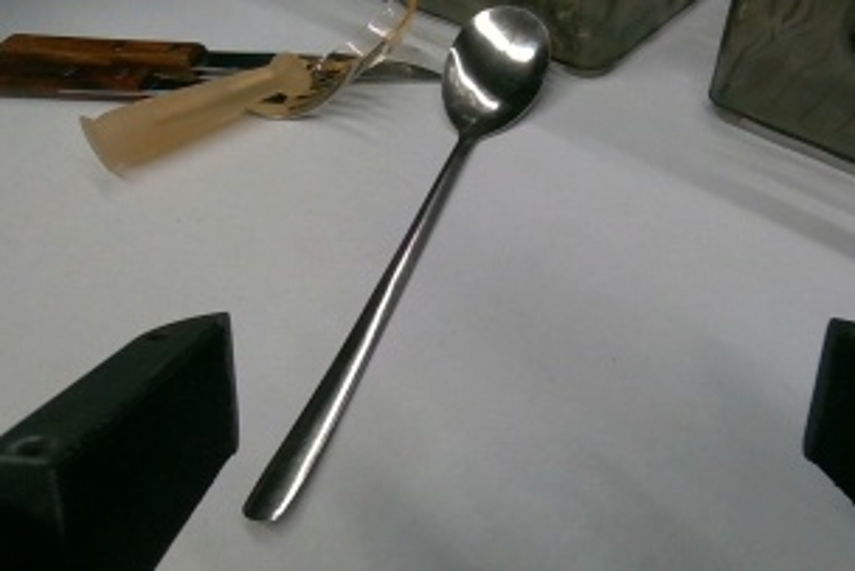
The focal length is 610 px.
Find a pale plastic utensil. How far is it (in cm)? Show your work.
Pixel: (277, 91)
Edge pixels: (98, 154), (404, 33)
Apparent size = √((404 − 98)² + (154 − 33)²) = 329 px
Real size ≈ 11.9 cm
Distance from the camera = focal length × real size ÷ apparent size = 610 × 11.9 ÷ 329 = 22.1 cm
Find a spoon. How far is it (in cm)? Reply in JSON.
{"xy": [496, 60], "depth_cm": 20.6}
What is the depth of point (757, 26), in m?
0.17
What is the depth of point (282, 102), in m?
0.23
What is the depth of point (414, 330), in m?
0.16
